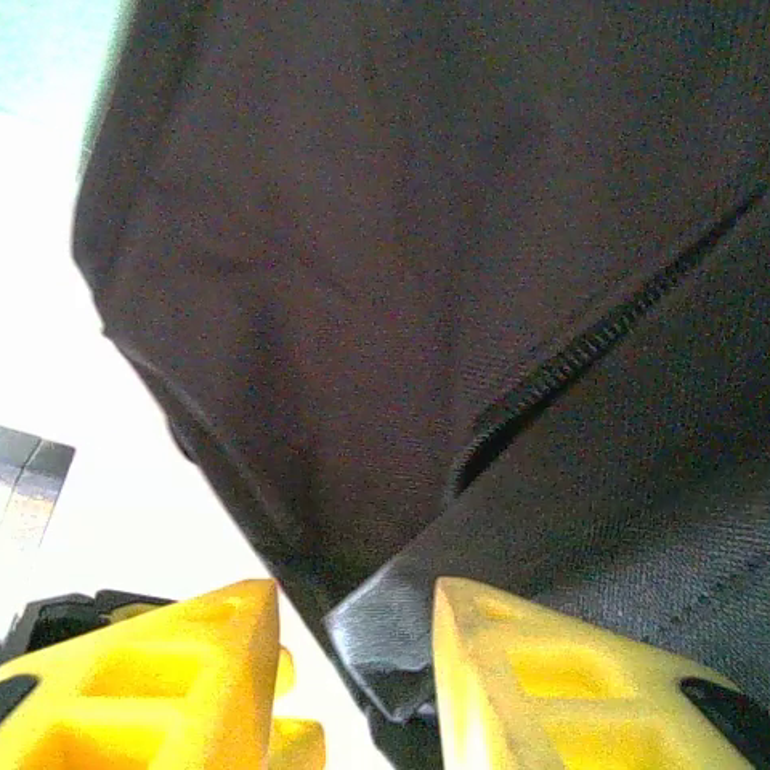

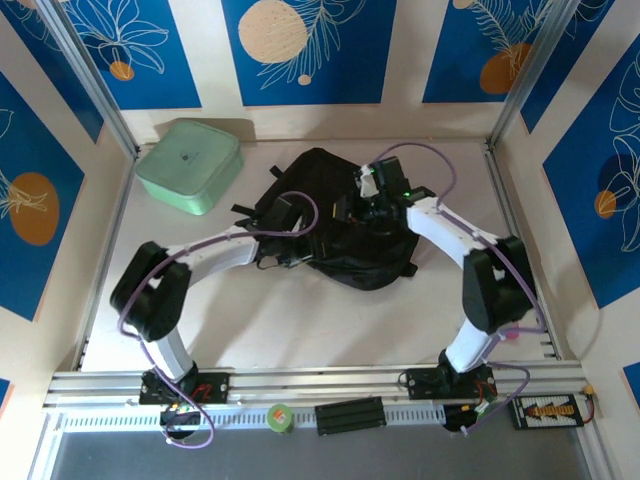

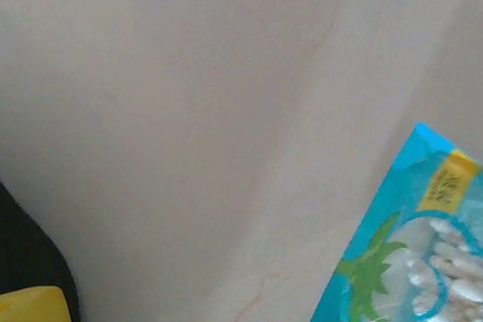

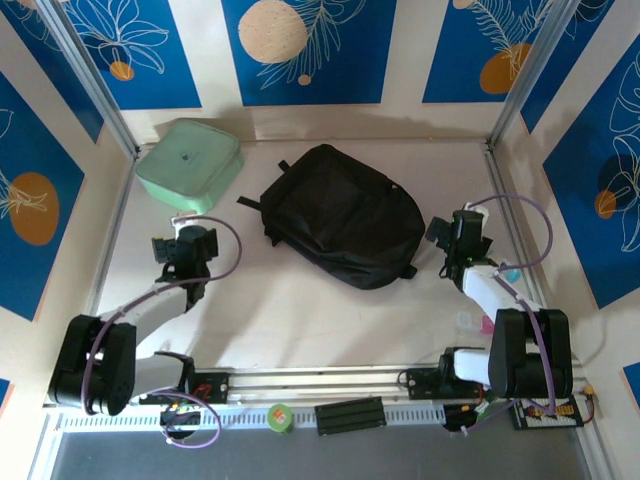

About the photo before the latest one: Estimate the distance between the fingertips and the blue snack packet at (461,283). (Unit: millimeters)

94mm

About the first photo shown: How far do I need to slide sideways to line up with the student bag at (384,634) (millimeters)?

right by 8mm

